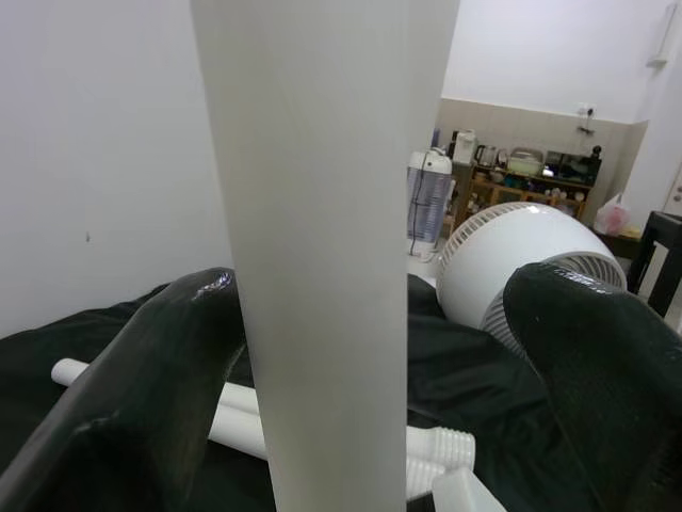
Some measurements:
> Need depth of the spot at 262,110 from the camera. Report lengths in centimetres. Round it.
6 centimetres
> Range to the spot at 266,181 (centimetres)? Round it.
7 centimetres
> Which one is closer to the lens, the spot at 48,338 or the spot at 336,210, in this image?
the spot at 336,210
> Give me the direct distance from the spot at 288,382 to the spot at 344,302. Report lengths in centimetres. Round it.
2 centimetres
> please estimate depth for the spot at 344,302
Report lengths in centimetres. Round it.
7 centimetres
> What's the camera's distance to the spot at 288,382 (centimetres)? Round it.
8 centimetres
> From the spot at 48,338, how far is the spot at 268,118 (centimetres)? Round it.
60 centimetres
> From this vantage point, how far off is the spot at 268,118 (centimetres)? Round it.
6 centimetres
